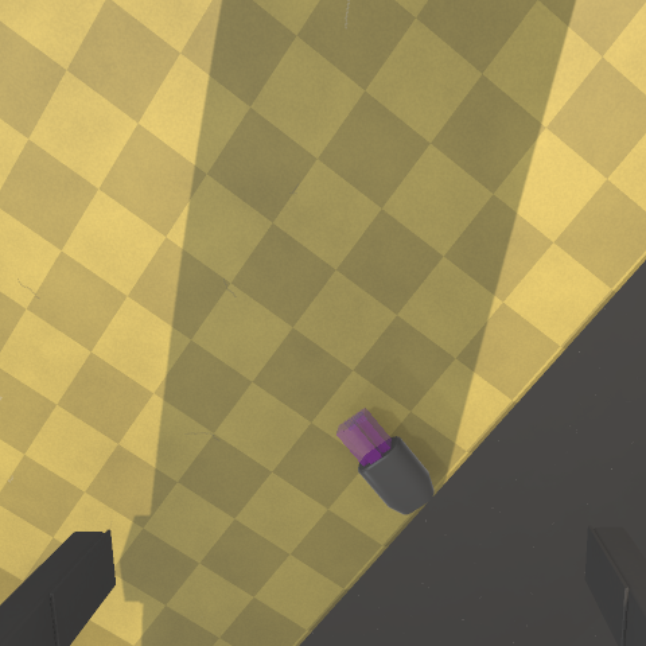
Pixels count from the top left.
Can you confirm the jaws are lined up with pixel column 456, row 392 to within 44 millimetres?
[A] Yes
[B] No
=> A
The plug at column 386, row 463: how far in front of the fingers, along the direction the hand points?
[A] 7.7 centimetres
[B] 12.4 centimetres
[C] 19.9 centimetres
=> A
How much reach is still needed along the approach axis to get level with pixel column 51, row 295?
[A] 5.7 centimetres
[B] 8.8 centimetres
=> B
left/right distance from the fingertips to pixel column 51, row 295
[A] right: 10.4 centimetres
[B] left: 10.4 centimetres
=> B
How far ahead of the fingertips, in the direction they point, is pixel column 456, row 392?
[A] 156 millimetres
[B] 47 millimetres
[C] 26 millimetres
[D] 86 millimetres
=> D
